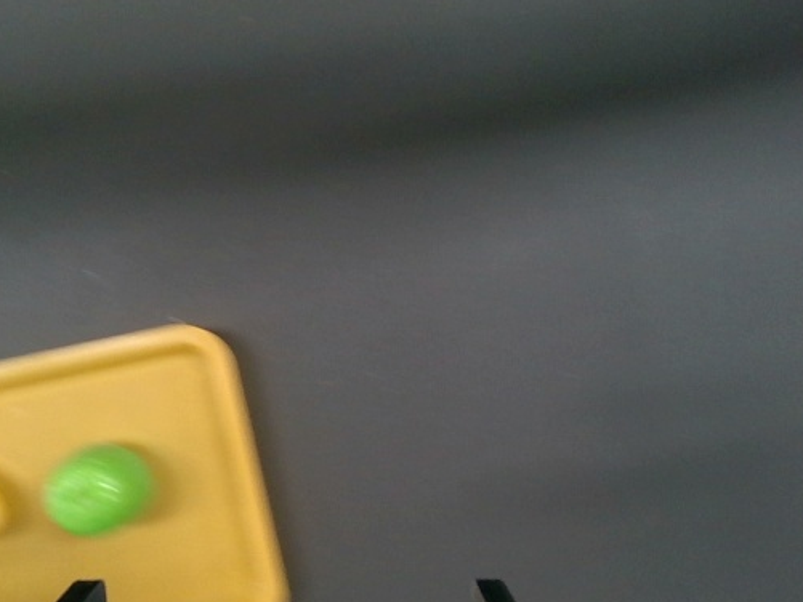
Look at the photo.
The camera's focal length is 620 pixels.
the textured green apple span across: 8 cm
the textured green apple camera range: 49 cm
